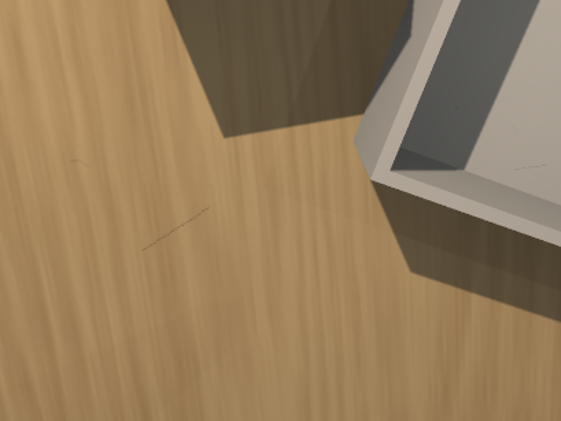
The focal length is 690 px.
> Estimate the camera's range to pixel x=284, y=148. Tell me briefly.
Measured from the camera, pixel x=284, y=148 is 19.3 cm away.
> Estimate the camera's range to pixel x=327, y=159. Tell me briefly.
Measured from the camera, pixel x=327, y=159 is 19.4 cm away.
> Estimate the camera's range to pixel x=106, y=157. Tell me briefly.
Measured from the camera, pixel x=106, y=157 is 19.4 cm away.
